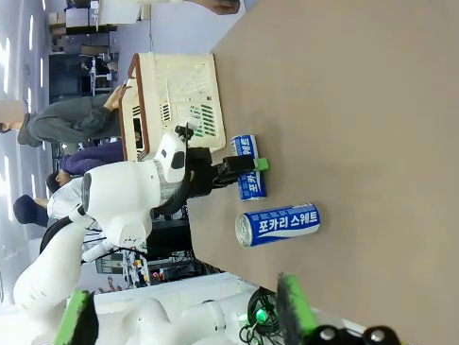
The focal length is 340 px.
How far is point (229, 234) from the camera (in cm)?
88.5
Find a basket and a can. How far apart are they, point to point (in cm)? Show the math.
Basket: pixel (169, 92), depth ≈ 79.0 cm
Can: pixel (268, 226), depth ≈ 49.8 cm
Offset across the image ≈ 33.6 cm
Depth offset = 79.0 - 49.8 = 29.2 cm
Straight-line distance = √(offset across the image² + depth offset²) = √(33.6² + 29.2²) = 44.5 cm
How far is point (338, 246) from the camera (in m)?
0.48
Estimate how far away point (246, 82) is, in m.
0.69
